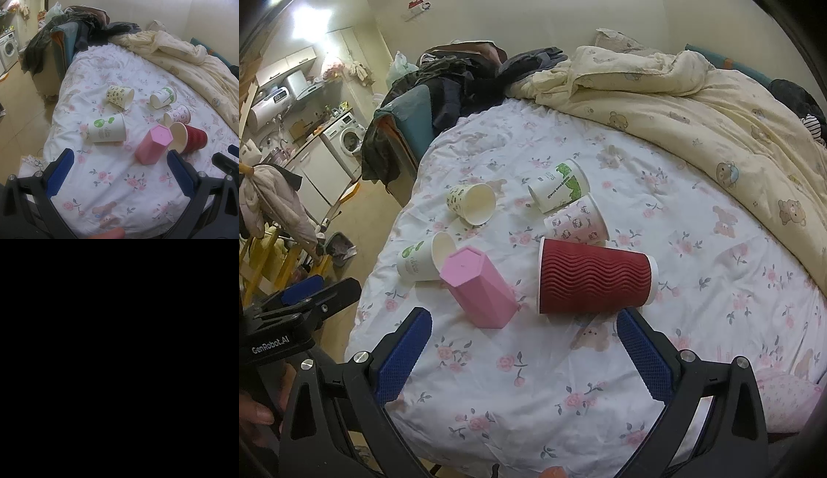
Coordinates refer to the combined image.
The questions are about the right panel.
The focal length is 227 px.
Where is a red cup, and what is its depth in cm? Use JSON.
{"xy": [598, 281], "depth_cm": 20.7}
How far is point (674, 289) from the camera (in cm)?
23.1
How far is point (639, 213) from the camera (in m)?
0.320
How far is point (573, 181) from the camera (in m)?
0.322
